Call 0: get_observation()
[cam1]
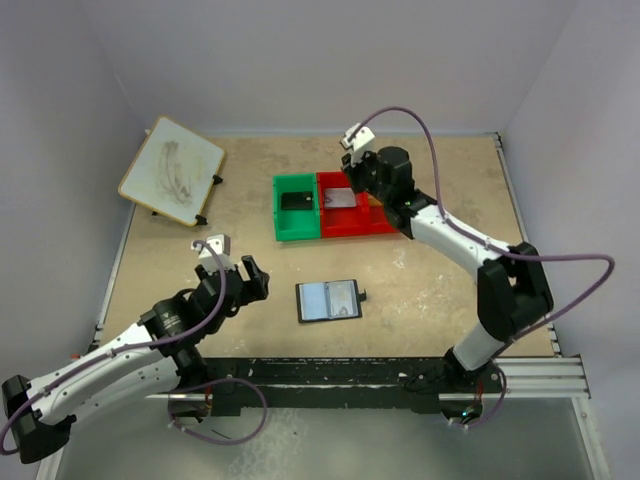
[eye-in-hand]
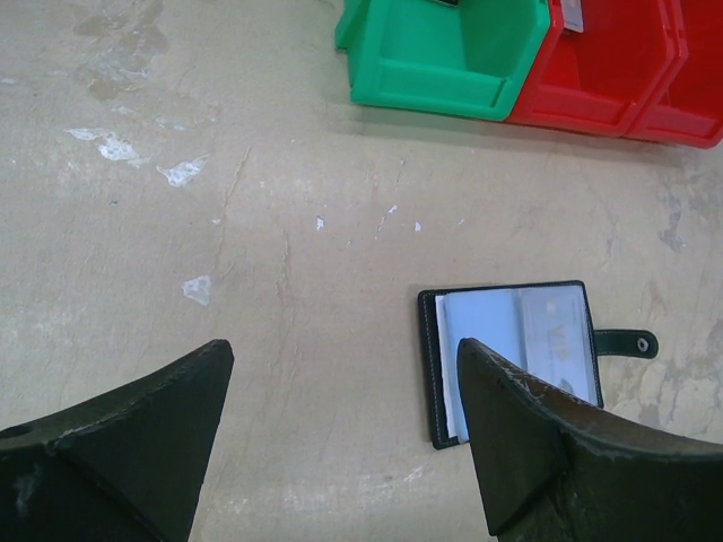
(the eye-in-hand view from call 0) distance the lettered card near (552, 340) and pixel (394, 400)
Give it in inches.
5.2 in
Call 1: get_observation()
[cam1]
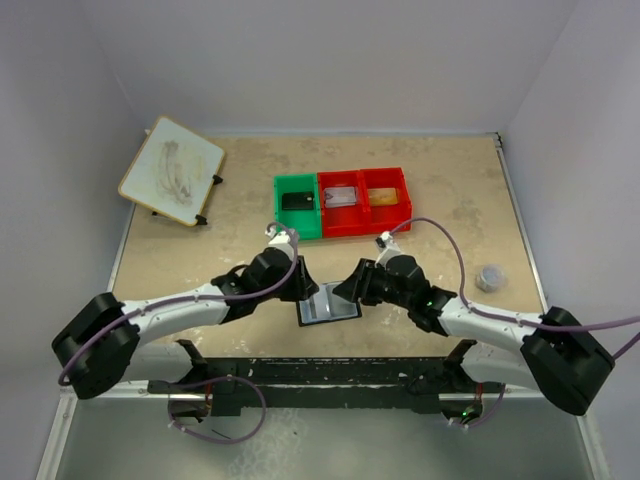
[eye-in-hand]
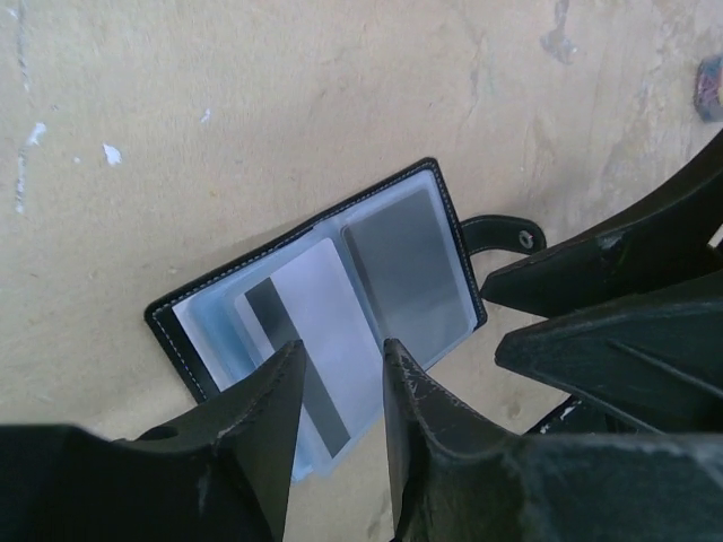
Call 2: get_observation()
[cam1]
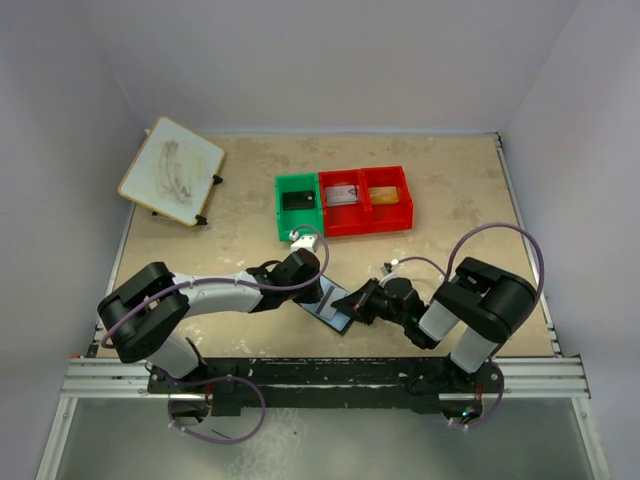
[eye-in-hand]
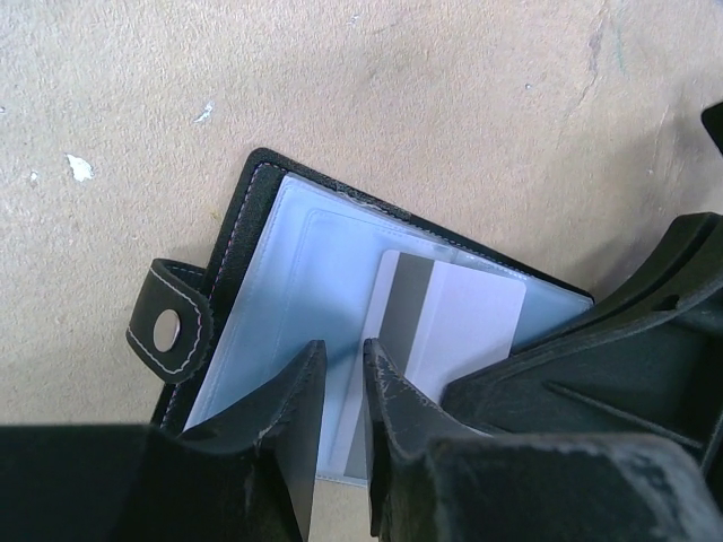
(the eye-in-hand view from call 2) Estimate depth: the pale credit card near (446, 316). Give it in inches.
6.2 in
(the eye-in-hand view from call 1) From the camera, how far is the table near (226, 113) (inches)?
6.9 in
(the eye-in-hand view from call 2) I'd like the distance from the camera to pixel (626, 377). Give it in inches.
5.8 in
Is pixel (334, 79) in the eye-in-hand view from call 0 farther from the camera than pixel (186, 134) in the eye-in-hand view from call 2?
yes
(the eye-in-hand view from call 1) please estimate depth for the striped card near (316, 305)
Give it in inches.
7.4 in
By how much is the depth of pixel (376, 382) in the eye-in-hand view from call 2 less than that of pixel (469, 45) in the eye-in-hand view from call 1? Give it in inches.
5.4 in
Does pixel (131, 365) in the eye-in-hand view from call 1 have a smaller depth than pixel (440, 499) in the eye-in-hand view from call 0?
yes
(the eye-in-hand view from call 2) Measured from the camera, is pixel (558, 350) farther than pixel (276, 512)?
yes
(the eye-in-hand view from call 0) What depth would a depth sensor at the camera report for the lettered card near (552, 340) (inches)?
12.9 in
